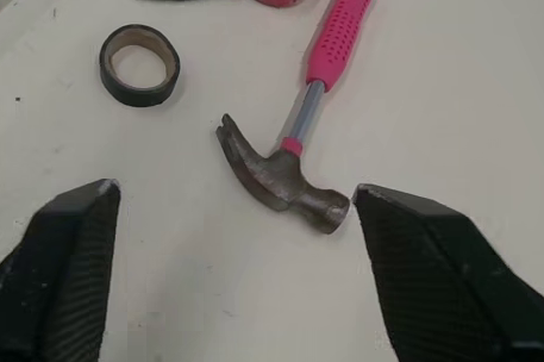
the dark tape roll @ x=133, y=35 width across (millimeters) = 43
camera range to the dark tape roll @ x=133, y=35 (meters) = 0.24
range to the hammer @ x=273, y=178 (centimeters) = 22
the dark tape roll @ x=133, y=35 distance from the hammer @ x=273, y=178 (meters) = 0.10
